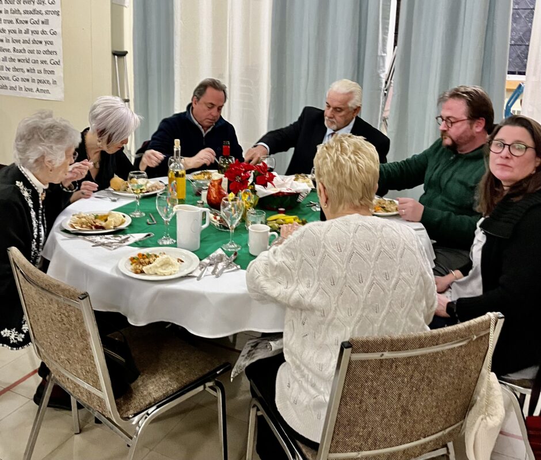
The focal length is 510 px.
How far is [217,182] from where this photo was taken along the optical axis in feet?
7.29

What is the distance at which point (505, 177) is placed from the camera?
179cm

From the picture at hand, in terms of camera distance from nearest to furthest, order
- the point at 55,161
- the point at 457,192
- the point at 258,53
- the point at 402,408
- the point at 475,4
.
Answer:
the point at 402,408, the point at 55,161, the point at 457,192, the point at 475,4, the point at 258,53

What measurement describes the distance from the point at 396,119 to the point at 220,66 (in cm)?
154

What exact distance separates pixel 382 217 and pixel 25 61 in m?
4.02

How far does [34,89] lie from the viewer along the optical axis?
15.8 ft

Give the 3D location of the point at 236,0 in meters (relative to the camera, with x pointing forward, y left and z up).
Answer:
(3.90, 0.26, 1.76)

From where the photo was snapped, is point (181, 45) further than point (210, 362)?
Yes

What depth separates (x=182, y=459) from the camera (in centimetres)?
192

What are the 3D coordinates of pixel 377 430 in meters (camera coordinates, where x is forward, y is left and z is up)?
(1.22, -0.25, -0.48)

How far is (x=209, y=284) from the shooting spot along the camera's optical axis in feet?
5.24

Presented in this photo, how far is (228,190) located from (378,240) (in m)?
1.25

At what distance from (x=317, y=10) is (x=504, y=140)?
2.20m

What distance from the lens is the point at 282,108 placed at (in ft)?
12.7

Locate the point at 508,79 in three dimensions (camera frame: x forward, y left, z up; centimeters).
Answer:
(340, -159, 100)

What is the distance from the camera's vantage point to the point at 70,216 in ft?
6.98

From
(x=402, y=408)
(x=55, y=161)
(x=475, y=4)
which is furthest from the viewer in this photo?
(x=475, y=4)

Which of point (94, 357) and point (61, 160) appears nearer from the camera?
point (94, 357)

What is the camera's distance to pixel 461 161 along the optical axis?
8.30 feet

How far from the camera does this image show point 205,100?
3.33 meters

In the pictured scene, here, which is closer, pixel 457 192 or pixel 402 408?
pixel 402 408

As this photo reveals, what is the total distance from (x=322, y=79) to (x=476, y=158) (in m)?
1.52

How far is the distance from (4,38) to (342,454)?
507 centimetres
